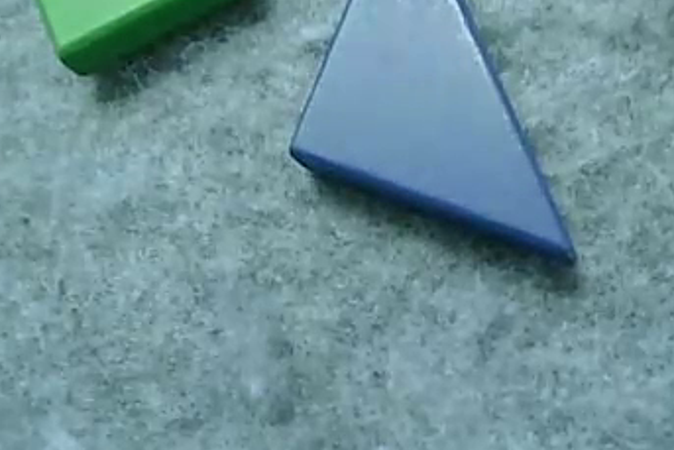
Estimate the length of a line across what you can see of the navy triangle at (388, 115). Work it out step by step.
True span ~ 3.2 cm
Opposite edges: (295, 158), (492, 69)
Span in the image = sqrt((492 - 295)**2 + (158 - 69)**2) = 216 px
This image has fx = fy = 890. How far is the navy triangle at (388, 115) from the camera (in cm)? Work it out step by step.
Depth = focal length * true span / span in the image = 890 * 3.2 / 216 = 13.2 cm
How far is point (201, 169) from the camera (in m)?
0.146
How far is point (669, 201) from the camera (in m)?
0.132
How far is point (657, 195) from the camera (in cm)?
13.3
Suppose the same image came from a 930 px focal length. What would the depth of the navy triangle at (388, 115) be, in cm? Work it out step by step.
Depth = focal length * true span / span in the image = 930 * 3.2 / 216 = 13.8 cm
